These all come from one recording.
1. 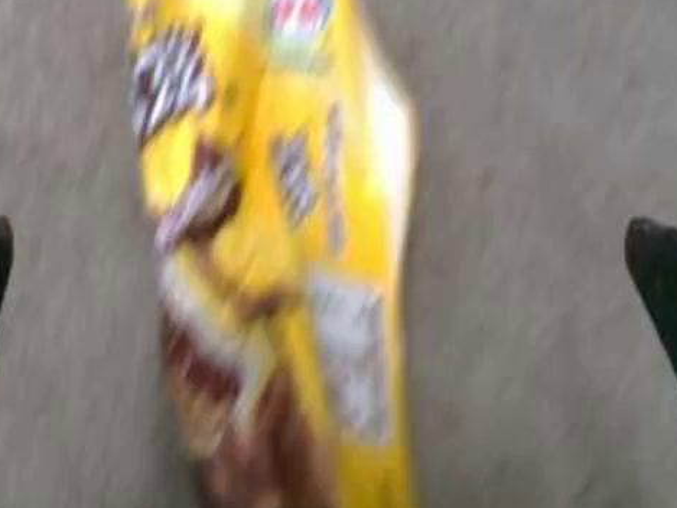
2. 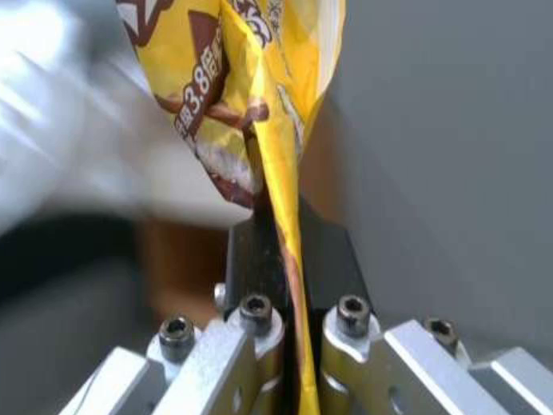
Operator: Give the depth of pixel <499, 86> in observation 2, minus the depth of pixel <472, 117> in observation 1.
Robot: 0.611 m
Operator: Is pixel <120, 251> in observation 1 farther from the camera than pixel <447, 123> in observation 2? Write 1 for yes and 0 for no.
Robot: 0
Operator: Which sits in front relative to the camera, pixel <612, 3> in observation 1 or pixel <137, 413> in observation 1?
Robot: pixel <137, 413> in observation 1
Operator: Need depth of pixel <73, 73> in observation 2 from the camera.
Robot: about 0.702 m
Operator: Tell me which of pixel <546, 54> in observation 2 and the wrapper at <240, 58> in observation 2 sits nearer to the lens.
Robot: the wrapper at <240, 58> in observation 2
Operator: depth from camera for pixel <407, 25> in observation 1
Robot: about 0.220 m
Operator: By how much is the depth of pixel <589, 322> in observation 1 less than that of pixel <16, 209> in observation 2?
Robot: 0.439 m
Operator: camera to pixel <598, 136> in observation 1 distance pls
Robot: about 0.218 m
